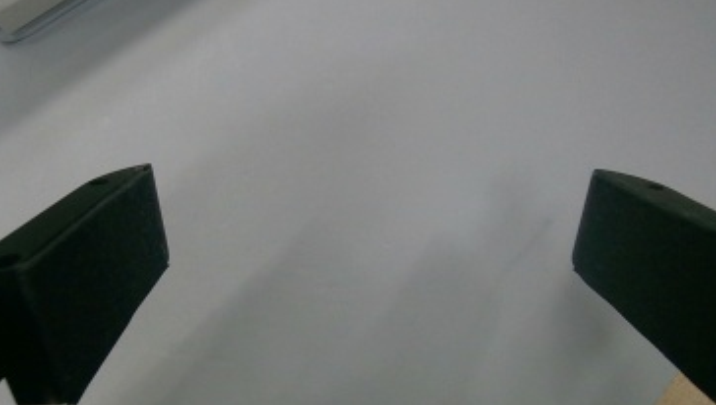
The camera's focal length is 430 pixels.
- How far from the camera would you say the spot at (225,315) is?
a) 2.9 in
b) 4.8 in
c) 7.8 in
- b
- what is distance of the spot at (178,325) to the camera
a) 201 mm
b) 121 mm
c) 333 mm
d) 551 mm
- b
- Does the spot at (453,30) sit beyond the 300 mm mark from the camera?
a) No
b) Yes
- a
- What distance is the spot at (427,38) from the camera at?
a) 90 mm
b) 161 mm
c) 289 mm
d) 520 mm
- b
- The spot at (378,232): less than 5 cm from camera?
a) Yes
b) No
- b
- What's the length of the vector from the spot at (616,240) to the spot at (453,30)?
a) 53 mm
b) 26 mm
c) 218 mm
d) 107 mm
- d
